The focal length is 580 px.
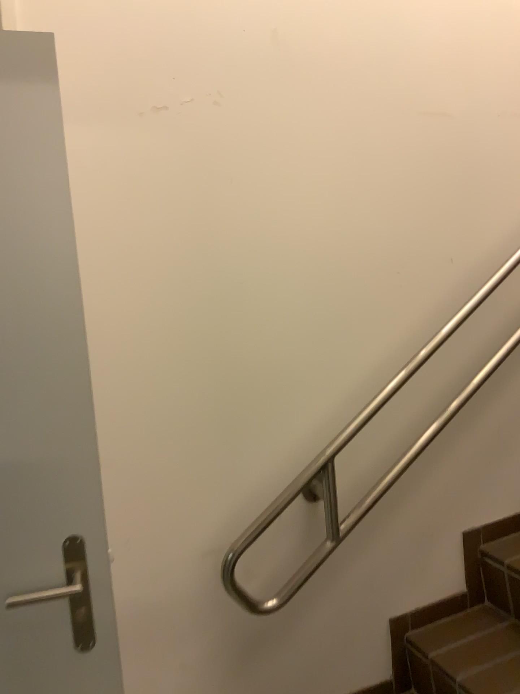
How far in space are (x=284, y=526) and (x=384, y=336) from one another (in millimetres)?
558

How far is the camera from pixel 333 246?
147 cm

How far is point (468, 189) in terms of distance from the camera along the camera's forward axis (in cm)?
163

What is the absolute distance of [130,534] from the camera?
131cm

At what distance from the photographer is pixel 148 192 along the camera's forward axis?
4.19ft

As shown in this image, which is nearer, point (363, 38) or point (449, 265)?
point (363, 38)

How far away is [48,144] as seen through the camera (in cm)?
103

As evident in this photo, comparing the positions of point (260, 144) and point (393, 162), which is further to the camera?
point (393, 162)

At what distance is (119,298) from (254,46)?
0.67 meters

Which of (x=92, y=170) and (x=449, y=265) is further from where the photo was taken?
(x=449, y=265)

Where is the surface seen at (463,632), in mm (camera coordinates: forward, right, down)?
(1578, 556, 794)

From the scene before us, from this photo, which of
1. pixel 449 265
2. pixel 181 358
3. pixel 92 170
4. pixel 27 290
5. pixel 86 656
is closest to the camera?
pixel 27 290

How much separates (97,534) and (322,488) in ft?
1.85

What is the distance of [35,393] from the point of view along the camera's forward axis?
1.06m

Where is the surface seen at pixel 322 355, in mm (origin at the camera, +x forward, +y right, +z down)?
(1474, 161, 40)

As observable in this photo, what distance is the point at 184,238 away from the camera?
131 cm

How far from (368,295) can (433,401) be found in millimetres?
375

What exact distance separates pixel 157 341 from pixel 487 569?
1161 millimetres

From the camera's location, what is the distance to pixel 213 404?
4.49ft

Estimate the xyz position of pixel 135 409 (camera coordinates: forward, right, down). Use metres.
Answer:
(1.30, -0.28, 0.16)

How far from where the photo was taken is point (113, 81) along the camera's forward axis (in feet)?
4.04

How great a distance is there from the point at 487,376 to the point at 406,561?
570mm

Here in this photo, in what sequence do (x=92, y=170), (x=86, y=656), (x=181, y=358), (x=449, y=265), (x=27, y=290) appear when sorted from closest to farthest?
(x=27, y=290)
(x=86, y=656)
(x=92, y=170)
(x=181, y=358)
(x=449, y=265)
